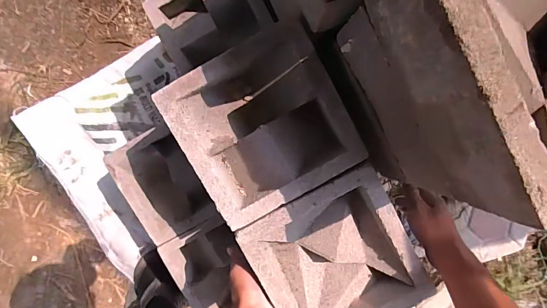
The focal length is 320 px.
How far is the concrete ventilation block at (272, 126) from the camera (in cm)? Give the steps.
Edges: (191, 164), (333, 84)
True span ≈ 21.6 cm
Apparent span = √((333 - 191)² + (164 - 84)²) = 163 px
Distance = focal length · true span / apparent span = 320 · 21.6 / 163 = 42.4 cm
